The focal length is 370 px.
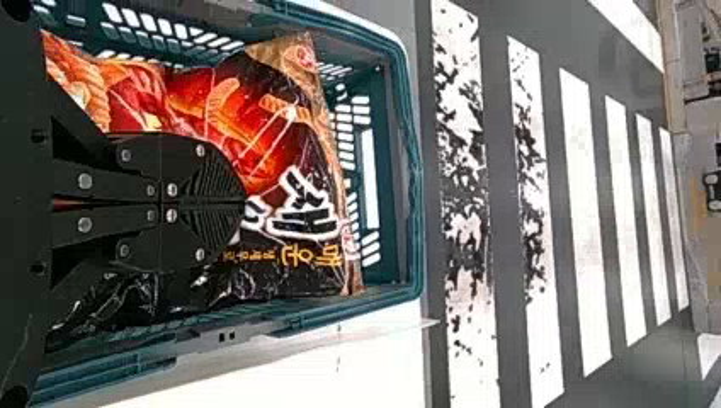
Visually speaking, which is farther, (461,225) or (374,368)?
(461,225)

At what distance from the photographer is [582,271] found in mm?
2694

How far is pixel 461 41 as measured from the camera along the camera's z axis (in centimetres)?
195.8

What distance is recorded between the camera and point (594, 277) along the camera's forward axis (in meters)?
2.816

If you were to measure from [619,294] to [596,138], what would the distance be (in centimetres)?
136.6

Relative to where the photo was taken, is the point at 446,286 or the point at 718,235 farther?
the point at 718,235

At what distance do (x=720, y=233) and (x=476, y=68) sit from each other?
20.326 feet

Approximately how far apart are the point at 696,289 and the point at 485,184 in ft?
15.851

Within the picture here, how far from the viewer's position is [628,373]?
3116 mm

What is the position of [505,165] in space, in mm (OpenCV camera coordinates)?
(842, -212, 2136)

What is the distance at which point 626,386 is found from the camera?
3.070 metres

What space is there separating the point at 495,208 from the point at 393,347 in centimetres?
171.4

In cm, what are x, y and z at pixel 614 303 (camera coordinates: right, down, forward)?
(212.7, 84.9, 306.0)

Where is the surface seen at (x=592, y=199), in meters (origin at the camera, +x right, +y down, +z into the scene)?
(1.858, -0.020, 2.934)

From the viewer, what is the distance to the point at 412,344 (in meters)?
0.496

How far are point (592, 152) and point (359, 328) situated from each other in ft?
10.719

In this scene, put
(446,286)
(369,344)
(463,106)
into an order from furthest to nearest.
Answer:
(463,106), (446,286), (369,344)

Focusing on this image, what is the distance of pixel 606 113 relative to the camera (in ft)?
10.889

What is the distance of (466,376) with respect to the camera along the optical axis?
175.1 cm

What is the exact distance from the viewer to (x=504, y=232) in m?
2.066

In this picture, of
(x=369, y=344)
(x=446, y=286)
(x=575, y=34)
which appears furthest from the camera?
(x=575, y=34)

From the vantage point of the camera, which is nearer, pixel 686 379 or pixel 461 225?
pixel 461 225

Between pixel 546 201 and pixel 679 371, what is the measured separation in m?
3.457
